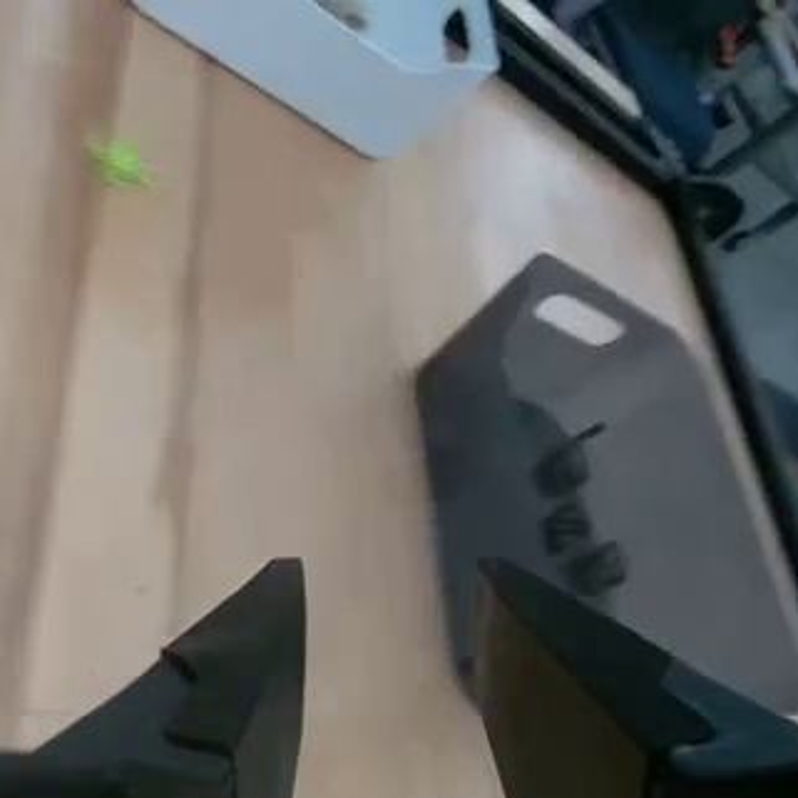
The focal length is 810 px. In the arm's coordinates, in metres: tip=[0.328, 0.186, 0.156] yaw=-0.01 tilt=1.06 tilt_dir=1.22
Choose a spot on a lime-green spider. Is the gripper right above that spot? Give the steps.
Lime-green spider: at (118, 157)
Spot straight below the gripper: (48, 796)
Error right in the picture ~ -0.022 m (as if seen from straight overhead; perspective puts the point's pixel right of the landing spot)
Error up in the picture ~ 0.245 m
Picture right, in the arm's axes = (cos(yaw), sin(yaw)) = (cos(-0.01), sin(-0.01)) = (1.000, -0.010)
Picture up, in the arm's axes = (-sin(yaw), cos(yaw)) = (0.010, 1.000)
Move = error right * picture right + error up * picture up = -0.022 * (1.000, -0.010) + 0.245 * (0.010, 1.000) = (-0.020, 0.245) m
New position = tip + move = (0.328, 0.186) + (-0.020, 0.245) = (0.308, 0.431) m
Length of the move = sqrt((-0.020)**2 + 0.245**2) = 0.246 m
Lined up (within 0.02 m)? 0.246 >= 0.02, so no
